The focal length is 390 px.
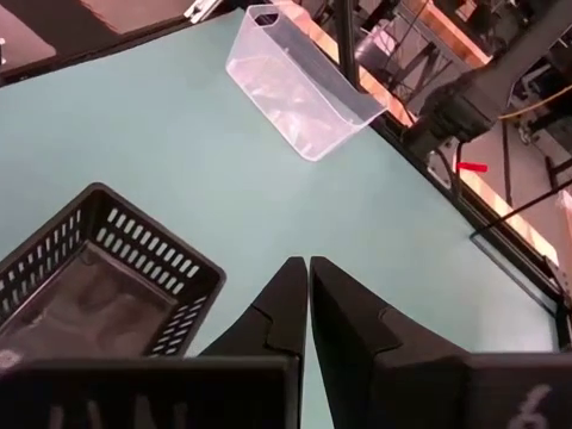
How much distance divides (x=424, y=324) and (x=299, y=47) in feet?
1.383

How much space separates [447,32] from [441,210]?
1115 millimetres

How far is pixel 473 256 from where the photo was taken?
1.980 ft

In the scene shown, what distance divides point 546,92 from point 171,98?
4.604 m

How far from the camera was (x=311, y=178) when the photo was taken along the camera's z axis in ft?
1.580

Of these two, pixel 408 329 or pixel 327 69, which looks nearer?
pixel 408 329

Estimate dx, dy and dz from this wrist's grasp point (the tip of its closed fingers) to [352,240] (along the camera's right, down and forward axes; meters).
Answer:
(0.069, 0.012, 0.353)

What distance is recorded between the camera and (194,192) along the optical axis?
1.211ft

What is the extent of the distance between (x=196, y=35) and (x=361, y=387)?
52.6 centimetres

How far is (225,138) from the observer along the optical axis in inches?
17.00

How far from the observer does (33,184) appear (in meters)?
0.284

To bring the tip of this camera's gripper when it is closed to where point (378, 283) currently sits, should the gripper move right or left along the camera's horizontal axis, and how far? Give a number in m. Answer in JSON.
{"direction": "right", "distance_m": 0.097}

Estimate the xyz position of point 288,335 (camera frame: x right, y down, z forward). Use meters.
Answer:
(0.000, 0.020, 0.065)

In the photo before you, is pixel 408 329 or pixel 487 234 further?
pixel 487 234

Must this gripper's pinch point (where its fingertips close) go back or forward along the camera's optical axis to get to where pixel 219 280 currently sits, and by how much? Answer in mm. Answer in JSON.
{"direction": "forward", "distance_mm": 159}

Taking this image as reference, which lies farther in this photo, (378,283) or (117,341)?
(378,283)

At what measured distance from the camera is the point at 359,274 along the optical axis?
1.442ft

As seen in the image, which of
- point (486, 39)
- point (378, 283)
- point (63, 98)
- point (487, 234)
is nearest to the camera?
point (63, 98)

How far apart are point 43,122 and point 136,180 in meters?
0.085

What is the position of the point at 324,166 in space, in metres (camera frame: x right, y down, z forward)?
(0.050, -0.063, 0.509)

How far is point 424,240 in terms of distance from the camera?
550 millimetres

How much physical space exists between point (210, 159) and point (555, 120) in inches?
180.23

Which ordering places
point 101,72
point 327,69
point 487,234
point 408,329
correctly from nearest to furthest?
point 408,329
point 101,72
point 327,69
point 487,234

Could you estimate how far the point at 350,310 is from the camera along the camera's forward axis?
0.073 metres

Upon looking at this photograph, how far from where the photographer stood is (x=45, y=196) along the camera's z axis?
11.19 inches

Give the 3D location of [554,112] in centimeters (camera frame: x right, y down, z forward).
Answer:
(269.2, -102.1, 390.3)

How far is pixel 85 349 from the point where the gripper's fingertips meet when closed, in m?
0.209
